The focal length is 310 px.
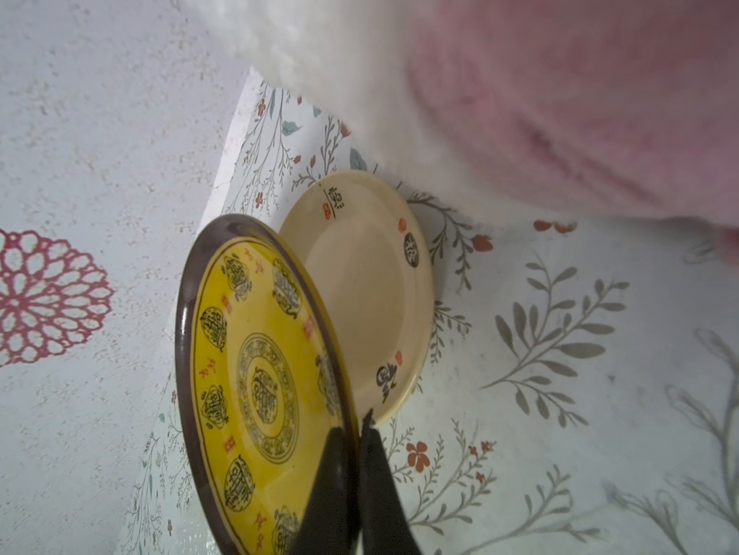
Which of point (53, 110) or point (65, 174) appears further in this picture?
point (65, 174)

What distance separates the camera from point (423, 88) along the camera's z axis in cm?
6.4

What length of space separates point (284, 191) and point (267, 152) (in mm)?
56

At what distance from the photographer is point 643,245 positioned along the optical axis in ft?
0.376

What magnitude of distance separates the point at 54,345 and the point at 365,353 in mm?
436

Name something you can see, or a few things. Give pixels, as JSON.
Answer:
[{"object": "yellow plate", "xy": [251, 365]}]

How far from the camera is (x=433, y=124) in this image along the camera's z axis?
69 mm

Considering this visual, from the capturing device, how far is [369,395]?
181mm

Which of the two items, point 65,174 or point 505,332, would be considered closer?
point 505,332

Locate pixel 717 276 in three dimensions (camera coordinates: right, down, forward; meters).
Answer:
(0.110, 0.000, 0.103)

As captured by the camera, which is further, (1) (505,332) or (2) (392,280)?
(2) (392,280)

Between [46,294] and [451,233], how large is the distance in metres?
0.453

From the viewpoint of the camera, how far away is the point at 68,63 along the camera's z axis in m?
0.261

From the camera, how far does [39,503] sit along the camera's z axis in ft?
1.540

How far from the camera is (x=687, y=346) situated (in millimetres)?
106

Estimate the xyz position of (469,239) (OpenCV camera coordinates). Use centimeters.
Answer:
(4.9, -1.8, 15.6)

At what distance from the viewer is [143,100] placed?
1.002ft

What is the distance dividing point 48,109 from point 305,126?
242mm
